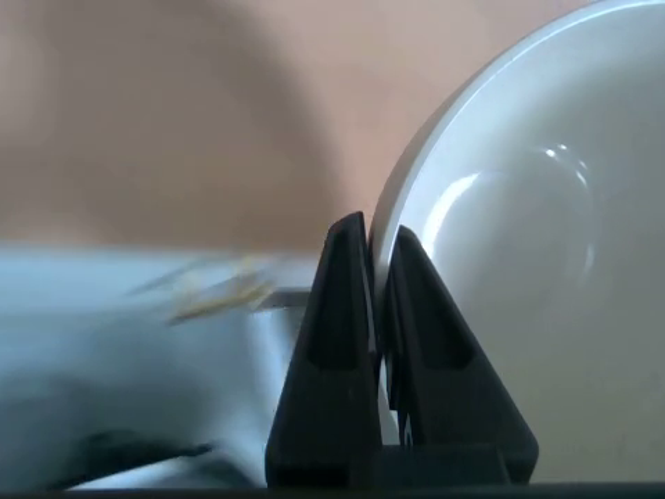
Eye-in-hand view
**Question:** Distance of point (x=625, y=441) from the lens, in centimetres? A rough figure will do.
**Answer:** Looks like 14 centimetres.

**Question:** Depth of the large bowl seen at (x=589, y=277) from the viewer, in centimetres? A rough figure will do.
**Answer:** 15 centimetres or so.

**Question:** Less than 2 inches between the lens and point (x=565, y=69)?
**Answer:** No

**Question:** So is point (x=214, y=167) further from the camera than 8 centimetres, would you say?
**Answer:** Yes

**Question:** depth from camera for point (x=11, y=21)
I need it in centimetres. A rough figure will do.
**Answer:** The depth is 14 centimetres.

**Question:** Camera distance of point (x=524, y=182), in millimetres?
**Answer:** Its depth is about 145 millimetres.

